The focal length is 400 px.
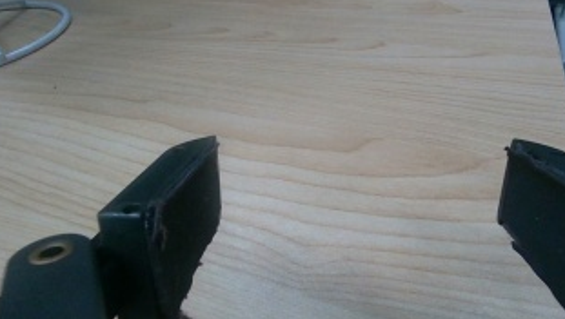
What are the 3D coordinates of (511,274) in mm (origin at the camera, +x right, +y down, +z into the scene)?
(78, 40, 129)

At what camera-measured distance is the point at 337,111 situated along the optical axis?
208mm

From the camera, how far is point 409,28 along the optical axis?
10.57 inches

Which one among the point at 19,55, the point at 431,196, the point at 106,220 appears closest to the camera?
the point at 106,220

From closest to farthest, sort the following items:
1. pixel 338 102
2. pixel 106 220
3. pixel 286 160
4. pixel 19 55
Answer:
pixel 106 220
pixel 286 160
pixel 338 102
pixel 19 55

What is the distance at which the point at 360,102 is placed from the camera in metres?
0.212

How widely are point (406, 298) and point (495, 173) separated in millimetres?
73

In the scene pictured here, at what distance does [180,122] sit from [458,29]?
0.636 ft

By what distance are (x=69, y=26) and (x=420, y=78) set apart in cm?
28.6

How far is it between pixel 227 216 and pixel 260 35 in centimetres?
16.6

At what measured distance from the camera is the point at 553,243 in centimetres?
7.3

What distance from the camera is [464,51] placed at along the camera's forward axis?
237 millimetres

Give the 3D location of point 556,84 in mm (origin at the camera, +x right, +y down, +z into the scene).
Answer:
(151, -41, 201)

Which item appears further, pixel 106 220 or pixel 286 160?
pixel 286 160

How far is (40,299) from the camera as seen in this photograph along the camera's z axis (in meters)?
0.055

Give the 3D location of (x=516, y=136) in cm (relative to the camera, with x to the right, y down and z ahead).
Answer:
(11.1, -1.1, 17.7)

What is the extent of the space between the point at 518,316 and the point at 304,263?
7.2 cm

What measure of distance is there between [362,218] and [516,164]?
0.078 meters

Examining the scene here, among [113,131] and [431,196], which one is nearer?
[431,196]

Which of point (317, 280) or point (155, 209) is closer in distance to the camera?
point (155, 209)

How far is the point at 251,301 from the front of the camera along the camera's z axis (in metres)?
0.137

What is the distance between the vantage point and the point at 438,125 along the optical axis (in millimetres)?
189

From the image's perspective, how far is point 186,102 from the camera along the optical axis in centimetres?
23.2
